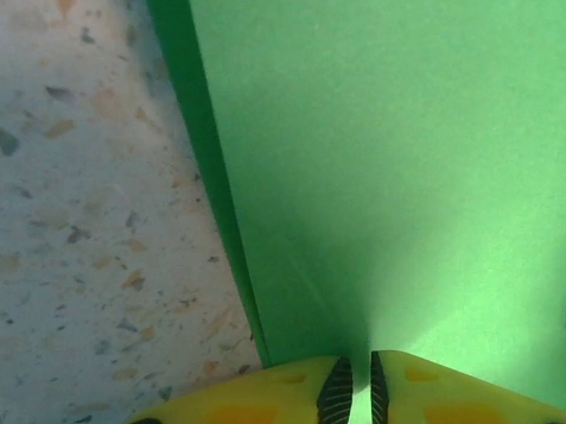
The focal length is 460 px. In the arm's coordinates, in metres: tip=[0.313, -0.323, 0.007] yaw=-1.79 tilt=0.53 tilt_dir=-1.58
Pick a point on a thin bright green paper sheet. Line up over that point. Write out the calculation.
Thin bright green paper sheet: at (438, 89)
Going straight down, the gripper lands at: (351, 372)
Offset right in the picture ≈ 0.015 m
Offset up in the picture ≈ 0.055 m
Picture right, in the arm's axes = (cos(yaw), sin(yaw)) = (cos(-1.79), sin(-1.79)) = (-0.217, -0.976)
Picture up, in the arm's axes = (-sin(yaw), cos(yaw)) = (0.976, -0.217)
Move = offset right × picture right + offset up × picture up = 0.015 × (-0.217, -0.976) + 0.055 × (0.976, -0.217) = (0.050, -0.027) m
Target = tip + move = (0.313, -0.323) + (0.050, -0.027) = (0.363, -0.350) m
Length of the move = √(0.050² + (-0.027)²) = 0.057 m
Lined up before the move (within 0.02 m)? 0.057 ≥ 0.02, so no
